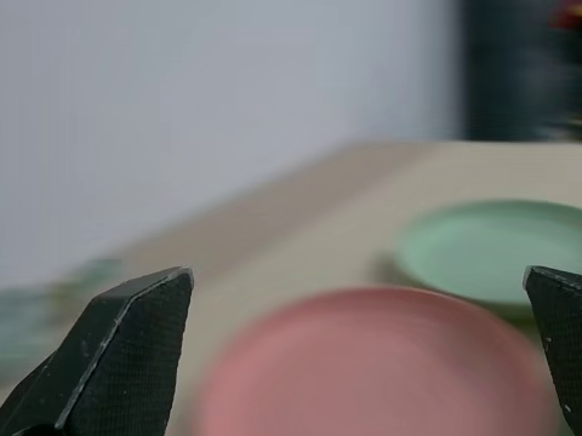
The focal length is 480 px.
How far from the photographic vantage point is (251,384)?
31.2 centimetres

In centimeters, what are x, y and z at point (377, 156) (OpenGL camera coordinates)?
(15.2, 10.6, -83.2)

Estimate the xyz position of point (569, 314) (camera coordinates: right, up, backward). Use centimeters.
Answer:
(5.0, -1.7, -8.2)

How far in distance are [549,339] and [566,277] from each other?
0.01m

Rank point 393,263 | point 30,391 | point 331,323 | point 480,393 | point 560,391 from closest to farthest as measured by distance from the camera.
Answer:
point 30,391
point 560,391
point 480,393
point 331,323
point 393,263

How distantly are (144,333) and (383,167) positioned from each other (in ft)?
2.37

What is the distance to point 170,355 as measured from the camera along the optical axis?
0.09 meters

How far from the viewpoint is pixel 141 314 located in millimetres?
77

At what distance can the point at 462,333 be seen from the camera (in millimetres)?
315

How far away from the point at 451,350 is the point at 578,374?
0.800 ft

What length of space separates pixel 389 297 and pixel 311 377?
0.09 meters

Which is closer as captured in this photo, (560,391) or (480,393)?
(560,391)

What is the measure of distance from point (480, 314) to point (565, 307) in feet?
0.81

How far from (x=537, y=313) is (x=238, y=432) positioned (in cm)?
22.0

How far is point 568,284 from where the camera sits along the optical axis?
8.4 centimetres

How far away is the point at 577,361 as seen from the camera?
0.08 meters

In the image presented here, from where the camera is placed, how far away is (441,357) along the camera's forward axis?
11.96 inches

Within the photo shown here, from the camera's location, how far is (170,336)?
8.9cm

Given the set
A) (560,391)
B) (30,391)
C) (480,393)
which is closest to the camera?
(30,391)

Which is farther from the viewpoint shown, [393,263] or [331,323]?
[393,263]

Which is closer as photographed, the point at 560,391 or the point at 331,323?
the point at 560,391

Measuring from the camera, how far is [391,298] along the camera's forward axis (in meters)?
0.36

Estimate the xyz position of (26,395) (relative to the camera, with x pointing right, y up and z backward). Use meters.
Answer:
(-0.034, -0.023, -0.061)
